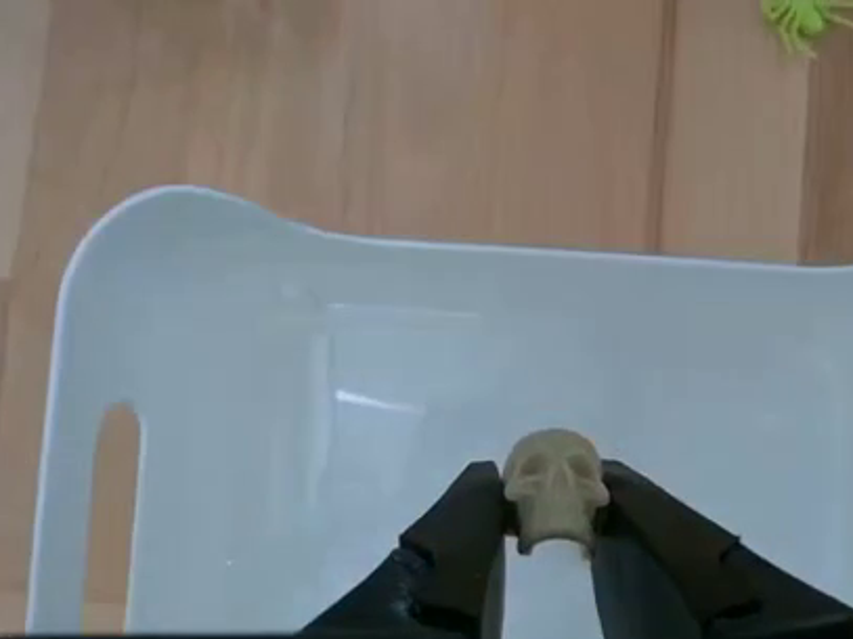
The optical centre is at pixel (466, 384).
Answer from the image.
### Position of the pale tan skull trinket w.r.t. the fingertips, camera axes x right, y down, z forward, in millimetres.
[1, -5, -15]

